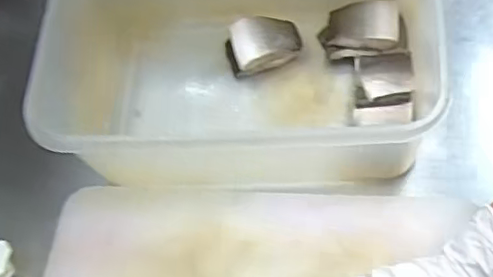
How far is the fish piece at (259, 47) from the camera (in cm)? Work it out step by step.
Opposite edges: (225, 46), (302, 46)
True span: about 7.1 cm
Span in pixels = 302 - 225 = 77 px
Focal length: about 610 px
Depth = focal length * true span / span in pixels = 610 * 7.1 / 77 = 56.2 cm
